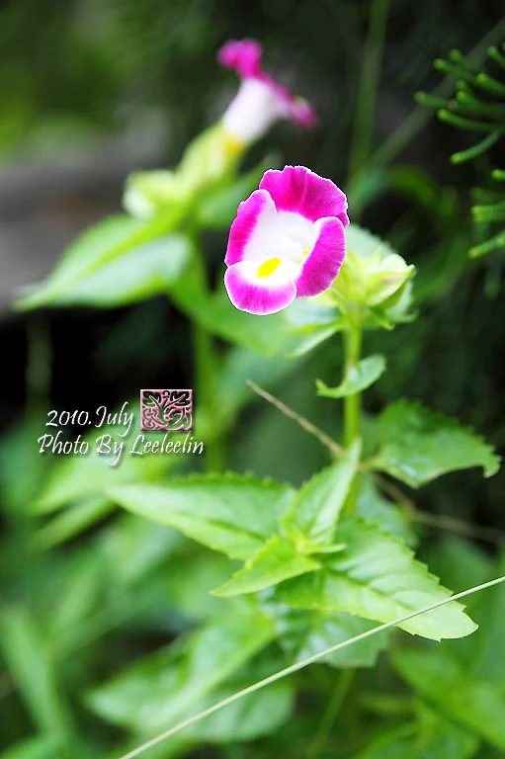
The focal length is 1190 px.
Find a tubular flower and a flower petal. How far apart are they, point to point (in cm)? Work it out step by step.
Tubular flower: pixel (286, 241), depth: about 23.7 cm
Flower petal: pixel (304, 193), depth: about 23.0 cm
Difference across the image: about 0.9 cm
Depth difference = 23.7 - 23.0 = 0.7 cm
Straight-line distance = sqrt(difference across the image^2 + depth difference^2) = sqrt(0.9^2 + 0.7^2) = 1.1 cm
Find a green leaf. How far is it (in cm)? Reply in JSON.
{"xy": [378, 584], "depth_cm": 24.0}
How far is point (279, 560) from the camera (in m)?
0.251
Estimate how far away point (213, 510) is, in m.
0.268
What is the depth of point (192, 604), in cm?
36.0
